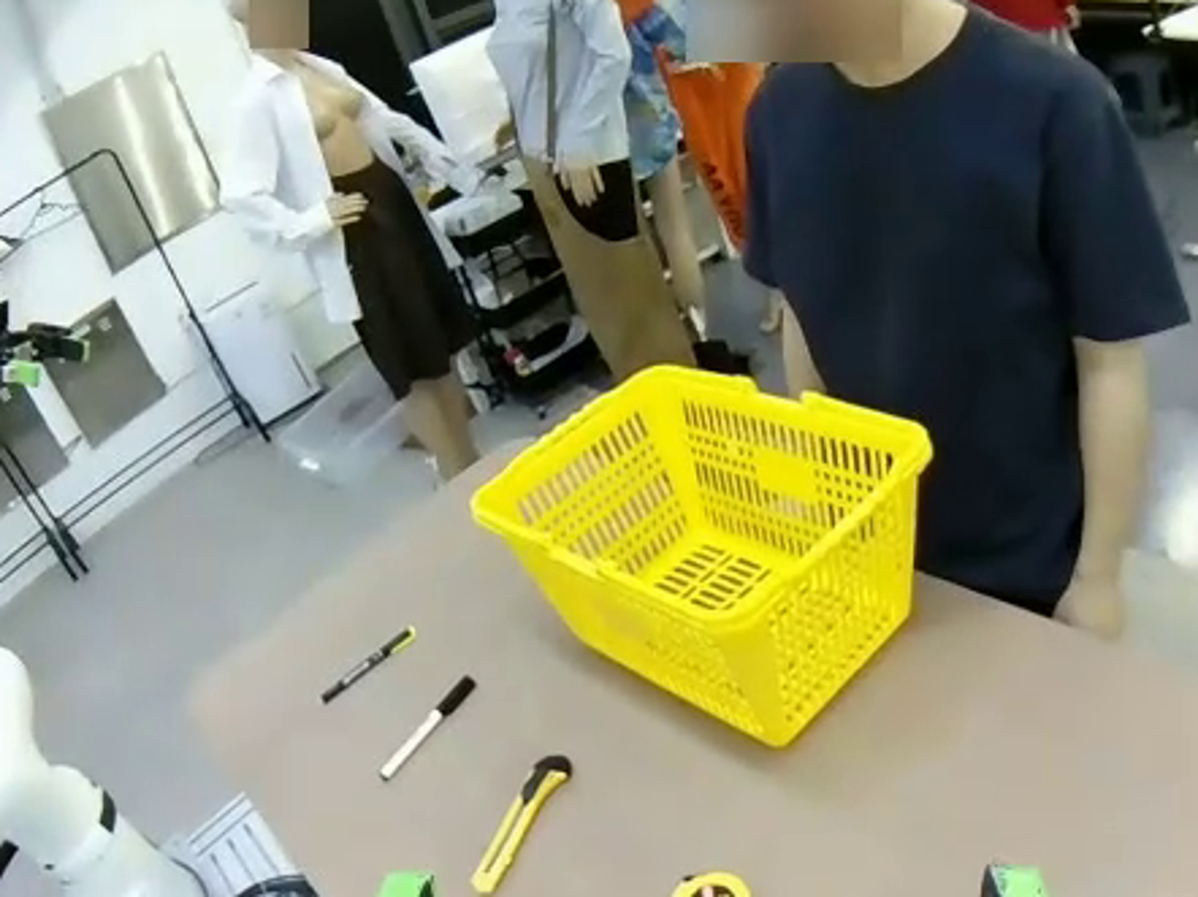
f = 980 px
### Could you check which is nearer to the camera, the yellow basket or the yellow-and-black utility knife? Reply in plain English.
In this photo, of the yellow basket and the yellow-and-black utility knife, the one closer to the camera is the yellow-and-black utility knife.

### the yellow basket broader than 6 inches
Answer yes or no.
Yes

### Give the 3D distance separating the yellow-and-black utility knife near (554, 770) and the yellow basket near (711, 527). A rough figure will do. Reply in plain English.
The direct distance between the yellow-and-black utility knife near (554, 770) and the yellow basket near (711, 527) works out to 13 inches.

